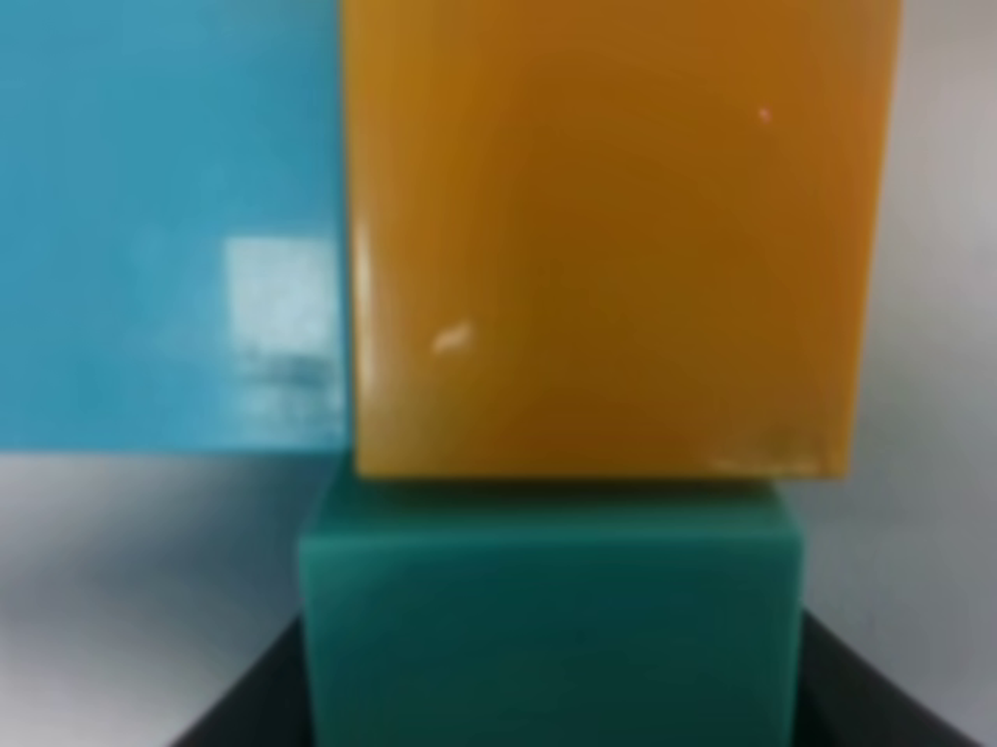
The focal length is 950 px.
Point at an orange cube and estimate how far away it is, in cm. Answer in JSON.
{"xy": [616, 234], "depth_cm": 7.0}
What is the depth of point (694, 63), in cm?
6.9
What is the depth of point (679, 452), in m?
0.074
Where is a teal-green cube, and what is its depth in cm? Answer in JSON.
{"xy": [553, 624], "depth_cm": 7.6}
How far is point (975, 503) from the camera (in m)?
0.112
